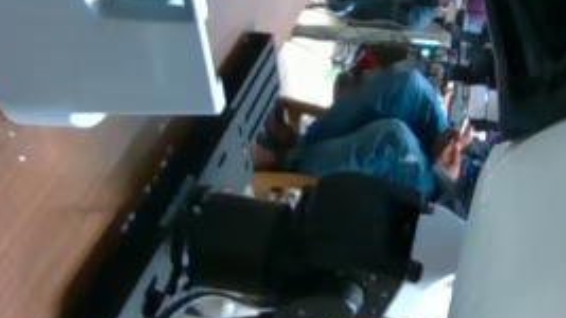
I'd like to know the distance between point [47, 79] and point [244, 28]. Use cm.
Around 30.0 centimetres, point to point.
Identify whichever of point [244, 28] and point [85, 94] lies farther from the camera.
Farther: point [244, 28]
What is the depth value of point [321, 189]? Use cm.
Looks like 42.6 centimetres.
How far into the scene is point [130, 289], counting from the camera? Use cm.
Close to 41.7 centimetres.
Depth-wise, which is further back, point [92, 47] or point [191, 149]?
Point [191, 149] lies farther out.
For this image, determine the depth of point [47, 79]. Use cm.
Somewhere near 30.7 centimetres.
